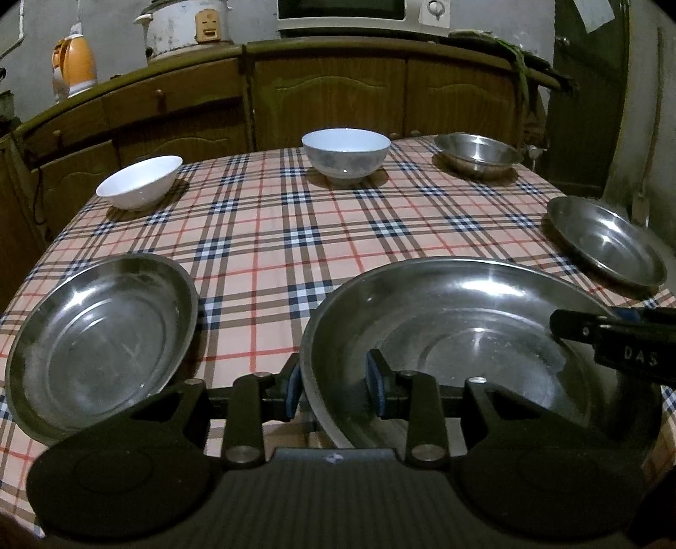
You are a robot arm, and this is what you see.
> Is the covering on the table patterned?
Yes, it is patterned.
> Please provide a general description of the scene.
Several metal and white dishes are spread across a table covered with a checked cloth, and black gripper parts occupy the foreground. Behind the table stands a row of brown cabinets, on top of which are a white appliance with a dial, a white pot-like appliance, and an orange and white jug-shaped object. A dark door with a piece of paper on it is visible at the upper right.
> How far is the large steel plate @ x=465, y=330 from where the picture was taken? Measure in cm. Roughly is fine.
21 cm
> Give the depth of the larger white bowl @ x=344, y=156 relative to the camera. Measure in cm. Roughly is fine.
39 cm
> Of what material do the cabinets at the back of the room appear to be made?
They appear to be wooden.
